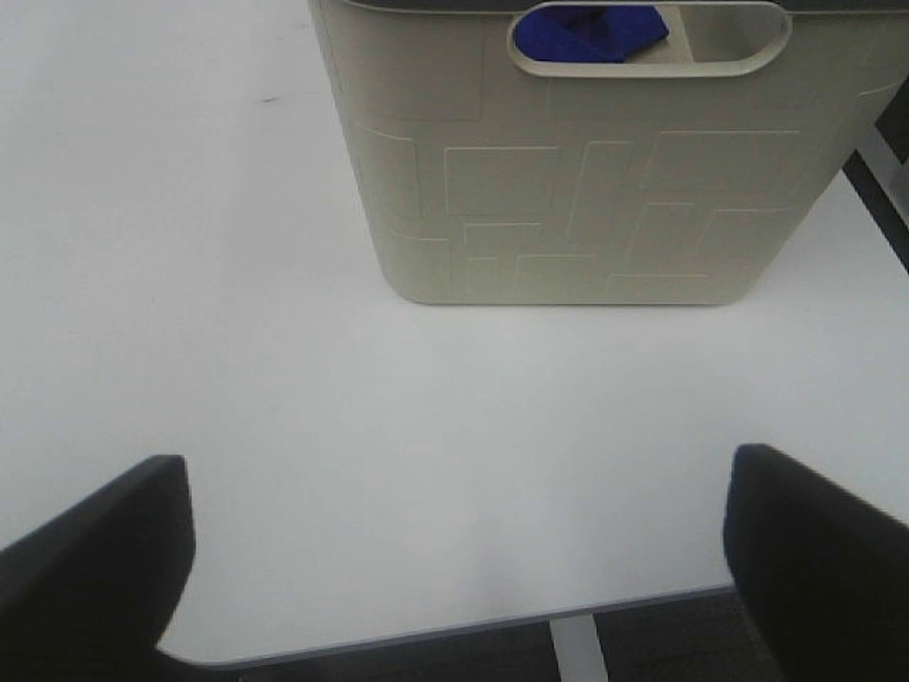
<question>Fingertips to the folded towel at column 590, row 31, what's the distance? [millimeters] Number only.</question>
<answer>430</answer>
